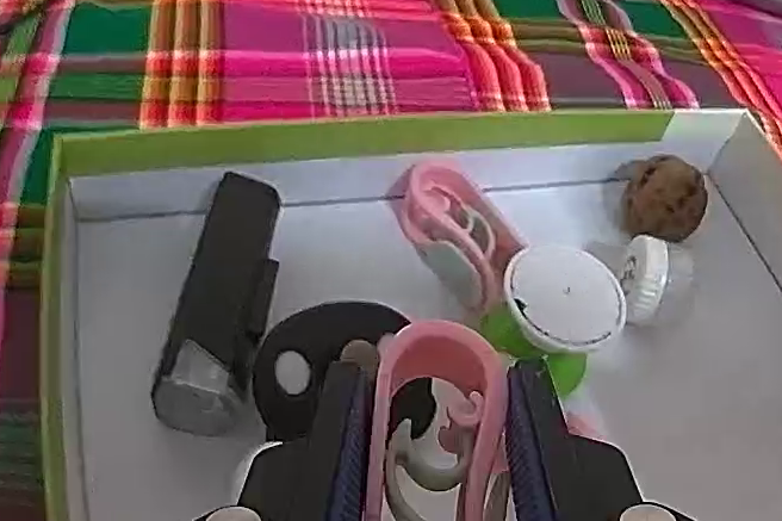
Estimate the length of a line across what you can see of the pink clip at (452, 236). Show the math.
Physical size ≈ 2.7 cm
Opposite edges: (424, 261), (491, 204)
Size in the image = √((491 − 424)² + (261 − 204)²) = 88 px
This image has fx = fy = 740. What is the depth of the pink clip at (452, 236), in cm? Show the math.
Depth = focal length × physical size ÷ size in the image = 740 × 2.7 ÷ 88 = 22.7 cm
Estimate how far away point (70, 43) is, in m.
0.261
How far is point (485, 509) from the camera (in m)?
0.109
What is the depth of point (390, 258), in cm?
22.2
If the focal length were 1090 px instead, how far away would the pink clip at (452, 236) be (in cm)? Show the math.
Depth = focal length × physical size ÷ size in the image = 1090 × 2.7 ÷ 88 = 33.4 cm
